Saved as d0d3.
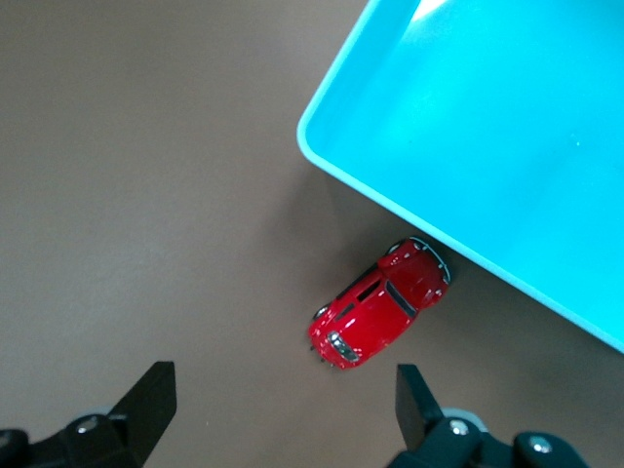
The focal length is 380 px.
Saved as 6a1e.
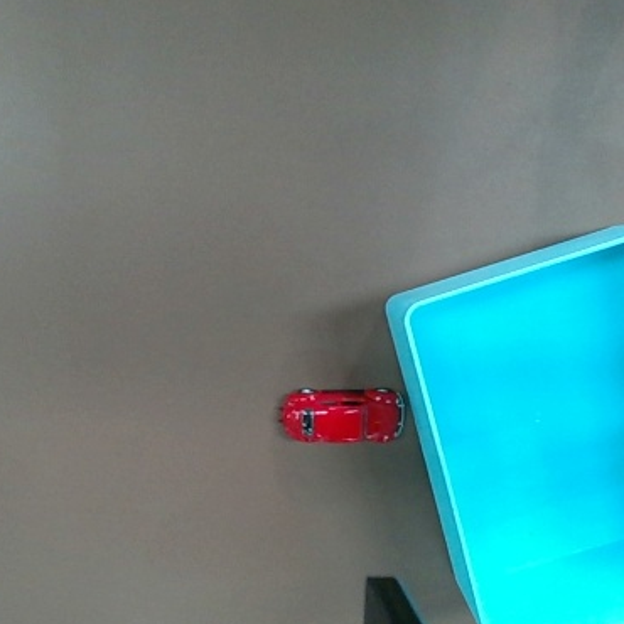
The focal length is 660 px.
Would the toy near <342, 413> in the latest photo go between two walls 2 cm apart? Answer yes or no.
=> No.
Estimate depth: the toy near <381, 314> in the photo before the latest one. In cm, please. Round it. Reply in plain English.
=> That's 25 cm.
